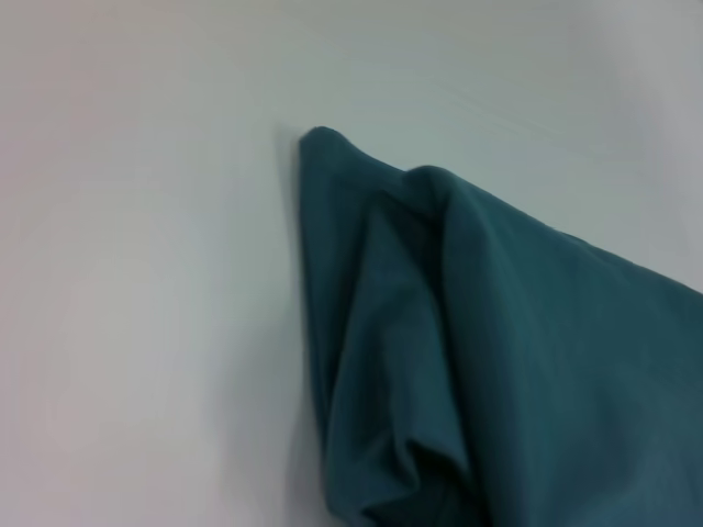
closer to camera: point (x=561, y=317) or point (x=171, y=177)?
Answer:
point (x=171, y=177)
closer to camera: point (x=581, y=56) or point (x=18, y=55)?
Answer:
point (x=18, y=55)
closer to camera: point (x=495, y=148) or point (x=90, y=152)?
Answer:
point (x=90, y=152)
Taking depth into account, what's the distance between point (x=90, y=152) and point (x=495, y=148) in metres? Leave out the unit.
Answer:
0.248
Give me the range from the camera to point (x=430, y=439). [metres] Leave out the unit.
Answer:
0.246
